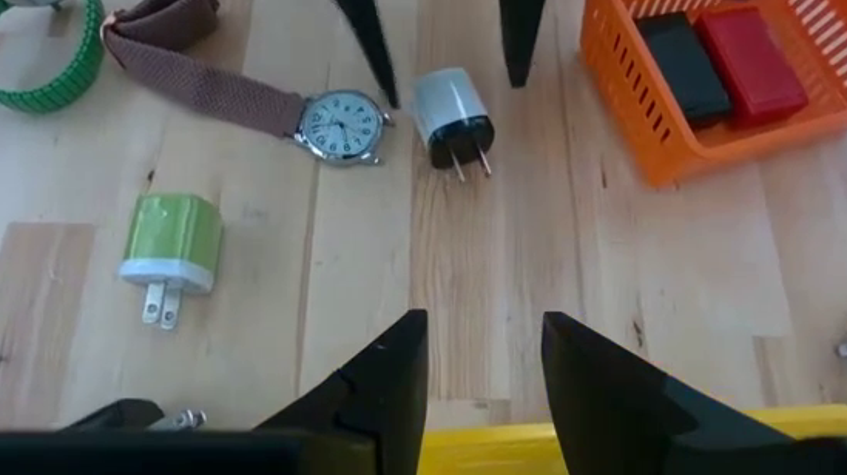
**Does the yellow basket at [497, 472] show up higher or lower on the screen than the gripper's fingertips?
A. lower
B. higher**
A

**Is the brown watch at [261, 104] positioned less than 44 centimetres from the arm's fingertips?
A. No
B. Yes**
B

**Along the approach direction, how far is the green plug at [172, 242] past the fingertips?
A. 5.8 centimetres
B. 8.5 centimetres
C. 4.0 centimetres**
B

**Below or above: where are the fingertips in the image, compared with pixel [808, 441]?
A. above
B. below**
A

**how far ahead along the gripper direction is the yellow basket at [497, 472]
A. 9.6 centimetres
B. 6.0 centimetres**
B

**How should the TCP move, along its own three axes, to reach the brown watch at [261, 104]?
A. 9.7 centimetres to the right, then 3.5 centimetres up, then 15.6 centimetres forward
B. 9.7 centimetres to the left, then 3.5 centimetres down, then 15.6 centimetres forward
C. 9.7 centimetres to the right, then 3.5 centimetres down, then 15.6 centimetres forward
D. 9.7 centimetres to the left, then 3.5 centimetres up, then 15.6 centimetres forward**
D

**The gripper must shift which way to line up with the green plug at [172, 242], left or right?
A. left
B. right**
A

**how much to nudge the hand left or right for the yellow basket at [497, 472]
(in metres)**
0.013 metres to the right.

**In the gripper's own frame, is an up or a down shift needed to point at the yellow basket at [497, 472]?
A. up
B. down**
B

